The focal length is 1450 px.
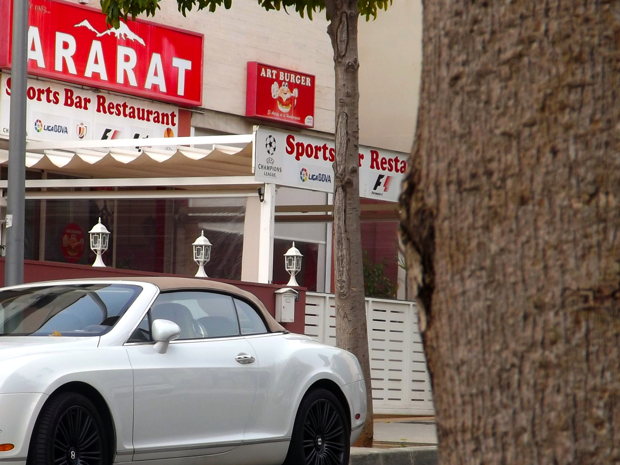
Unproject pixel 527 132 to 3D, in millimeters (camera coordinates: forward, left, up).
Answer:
(1700, -252, 115)

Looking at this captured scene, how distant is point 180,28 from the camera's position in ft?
85.5

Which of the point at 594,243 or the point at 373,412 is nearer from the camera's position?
the point at 594,243

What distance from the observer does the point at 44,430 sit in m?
8.87

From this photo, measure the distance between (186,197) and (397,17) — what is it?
12.0 metres

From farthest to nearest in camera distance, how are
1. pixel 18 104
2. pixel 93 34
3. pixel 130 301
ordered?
pixel 93 34
pixel 18 104
pixel 130 301

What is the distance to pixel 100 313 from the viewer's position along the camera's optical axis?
9.95 metres

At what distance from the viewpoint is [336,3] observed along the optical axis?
15.2m

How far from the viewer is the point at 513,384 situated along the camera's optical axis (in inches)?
66.6

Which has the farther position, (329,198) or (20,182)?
(329,198)

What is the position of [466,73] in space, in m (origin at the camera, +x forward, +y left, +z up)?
(1.76, -0.19, 0.19)

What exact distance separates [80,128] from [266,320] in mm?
13785

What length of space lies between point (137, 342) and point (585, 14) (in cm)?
833

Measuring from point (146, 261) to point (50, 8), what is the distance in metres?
4.57

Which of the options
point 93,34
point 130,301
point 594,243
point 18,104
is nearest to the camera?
point 594,243

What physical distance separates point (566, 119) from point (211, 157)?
18.9m

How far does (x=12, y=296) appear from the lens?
34.6 ft

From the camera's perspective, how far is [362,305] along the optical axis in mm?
15465

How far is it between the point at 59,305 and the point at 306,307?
1023cm

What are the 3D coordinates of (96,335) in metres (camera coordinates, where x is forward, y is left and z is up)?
(9.68, 1.44, -0.69)

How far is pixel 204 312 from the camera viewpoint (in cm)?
1061

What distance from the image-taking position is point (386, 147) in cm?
3346

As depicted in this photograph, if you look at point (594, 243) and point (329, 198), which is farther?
point (329, 198)
